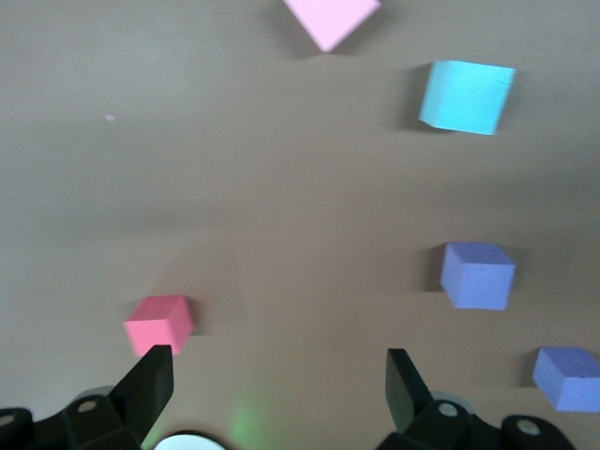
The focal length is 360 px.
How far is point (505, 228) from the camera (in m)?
0.459
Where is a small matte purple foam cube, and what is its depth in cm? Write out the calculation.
Pixel: (478, 271)
Endpoints: (442, 273), (512, 277)
Apparent span = sqrt((512 - 442)^2 + (277 - 273)^2) = 70 px
Actual span ≈ 8.1 cm
Depth = focal length * actual span / apparent span = 360 * 8.1 / 70 = 41.7 cm
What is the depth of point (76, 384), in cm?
61.4
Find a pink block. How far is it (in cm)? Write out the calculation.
Pixel: (161, 321)
Endpoints: (125, 327), (192, 323)
Apparent span = sqrt((192 - 125)^2 + (327 - 323)^2) = 67 px
Actual span ≈ 9.2 cm
Depth = focal length * actual span / apparent span = 360 * 9.2 / 67 = 49.4 cm
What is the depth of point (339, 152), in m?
0.433
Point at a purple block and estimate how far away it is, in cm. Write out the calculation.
Pixel: (565, 372)
Endpoints: (566, 347), (566, 411)
Apparent span = 411 - 347 = 64 px
Actual span ≈ 8.4 cm
Depth = focal length * actual span / apparent span = 360 * 8.4 / 64 = 47.2 cm
